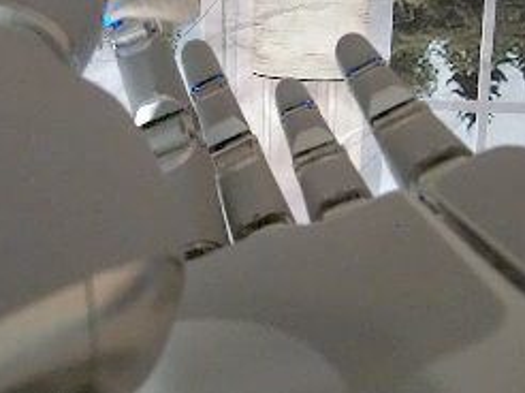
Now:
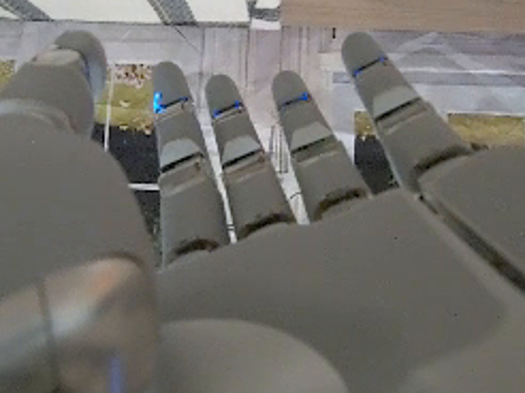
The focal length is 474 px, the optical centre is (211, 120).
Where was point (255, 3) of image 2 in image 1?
out of view
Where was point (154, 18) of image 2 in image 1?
out of view
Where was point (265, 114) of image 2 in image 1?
out of view
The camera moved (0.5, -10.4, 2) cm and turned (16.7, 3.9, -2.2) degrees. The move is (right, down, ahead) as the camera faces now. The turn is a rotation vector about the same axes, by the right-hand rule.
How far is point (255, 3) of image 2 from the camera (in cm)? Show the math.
Same point in image 1: out of view, so can't triangulate
Estimated depth ≈ 43.9 cm
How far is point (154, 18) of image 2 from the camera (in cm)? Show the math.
Same point in image 1: out of view, so can't triangulate
Estimated depth ≈ 50.2 cm
